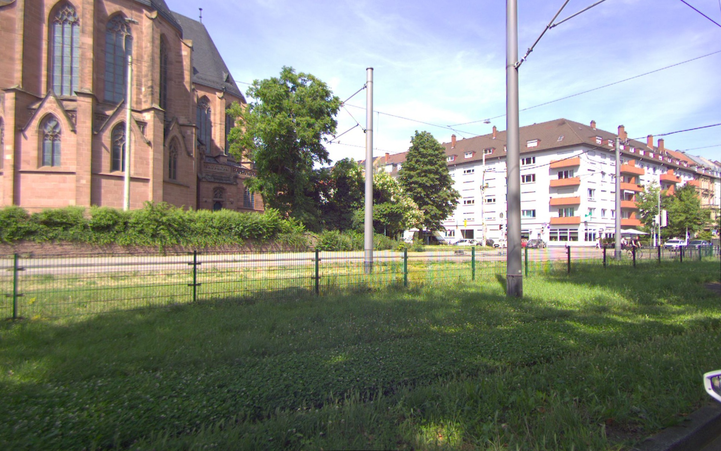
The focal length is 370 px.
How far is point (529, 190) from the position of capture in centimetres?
6208

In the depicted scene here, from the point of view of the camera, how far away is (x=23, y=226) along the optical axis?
72.1ft

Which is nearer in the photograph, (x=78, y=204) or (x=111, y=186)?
(x=78, y=204)

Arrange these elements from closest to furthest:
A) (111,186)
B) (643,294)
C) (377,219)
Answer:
(643,294), (111,186), (377,219)

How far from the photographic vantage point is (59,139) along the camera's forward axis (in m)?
27.8

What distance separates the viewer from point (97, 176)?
93.9 feet

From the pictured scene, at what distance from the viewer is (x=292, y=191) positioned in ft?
125

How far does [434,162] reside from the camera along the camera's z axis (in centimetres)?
5349

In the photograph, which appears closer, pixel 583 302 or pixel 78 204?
pixel 583 302

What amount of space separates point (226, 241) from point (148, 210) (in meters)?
5.57

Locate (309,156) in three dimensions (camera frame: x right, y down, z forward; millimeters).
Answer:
(-5077, -6619, 35357)

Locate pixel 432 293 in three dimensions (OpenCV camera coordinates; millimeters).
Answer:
(1566, 1428, 8382)

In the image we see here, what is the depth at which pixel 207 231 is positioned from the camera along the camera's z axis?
1081 inches

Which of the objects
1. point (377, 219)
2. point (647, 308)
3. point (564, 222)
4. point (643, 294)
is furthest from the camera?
point (564, 222)

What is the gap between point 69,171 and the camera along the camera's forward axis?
27.9 m

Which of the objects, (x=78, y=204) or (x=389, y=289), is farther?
(x=78, y=204)

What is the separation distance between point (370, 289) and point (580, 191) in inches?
2290

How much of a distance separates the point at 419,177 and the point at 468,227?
26653 millimetres

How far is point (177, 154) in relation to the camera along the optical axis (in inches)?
1357

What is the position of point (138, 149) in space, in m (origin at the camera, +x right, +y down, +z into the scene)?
(-18.58, -6.22, 30.58)

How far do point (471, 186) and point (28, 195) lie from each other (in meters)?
62.1

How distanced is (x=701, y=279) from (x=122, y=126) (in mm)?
36631

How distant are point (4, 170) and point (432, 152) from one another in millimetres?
45735
